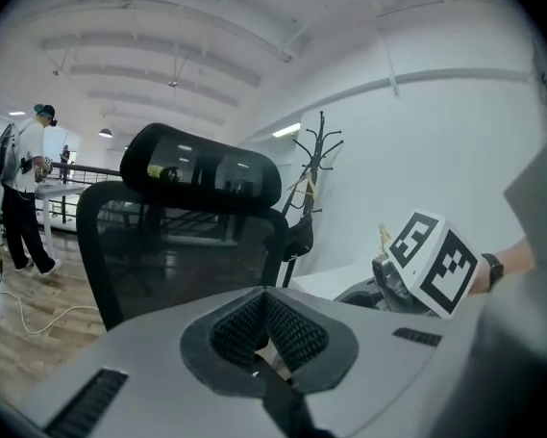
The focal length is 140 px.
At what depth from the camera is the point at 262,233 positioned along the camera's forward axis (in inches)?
16.49

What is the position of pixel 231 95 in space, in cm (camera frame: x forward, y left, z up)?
(293.8, 104.0, 316.4)

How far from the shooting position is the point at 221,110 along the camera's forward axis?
3503mm

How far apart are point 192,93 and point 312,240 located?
4.49m

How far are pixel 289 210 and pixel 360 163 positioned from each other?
73.8cm

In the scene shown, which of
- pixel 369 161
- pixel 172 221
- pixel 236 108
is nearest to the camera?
pixel 172 221

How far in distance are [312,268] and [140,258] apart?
1.16 m

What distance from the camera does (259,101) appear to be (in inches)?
94.47

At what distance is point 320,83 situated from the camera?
1.18 meters

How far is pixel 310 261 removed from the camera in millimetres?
1197

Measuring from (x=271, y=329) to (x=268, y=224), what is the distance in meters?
0.35

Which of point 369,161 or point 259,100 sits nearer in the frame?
point 369,161

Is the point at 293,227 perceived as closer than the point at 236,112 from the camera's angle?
Yes

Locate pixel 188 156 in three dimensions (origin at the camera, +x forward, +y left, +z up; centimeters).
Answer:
(25.9, 17.5, 13.0)

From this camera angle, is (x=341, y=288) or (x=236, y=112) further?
(x=236, y=112)

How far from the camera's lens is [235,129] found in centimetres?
337.4

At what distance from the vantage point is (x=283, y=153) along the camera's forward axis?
12.540 feet

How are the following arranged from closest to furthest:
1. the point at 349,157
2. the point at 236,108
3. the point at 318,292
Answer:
1. the point at 318,292
2. the point at 349,157
3. the point at 236,108

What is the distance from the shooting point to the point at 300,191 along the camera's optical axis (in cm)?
104.5

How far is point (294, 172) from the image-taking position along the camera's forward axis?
4.787ft

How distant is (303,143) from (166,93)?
4.22 metres

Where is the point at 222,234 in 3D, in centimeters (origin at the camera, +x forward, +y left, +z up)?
(34.4, 12.5, -3.9)

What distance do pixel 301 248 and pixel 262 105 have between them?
2.62m
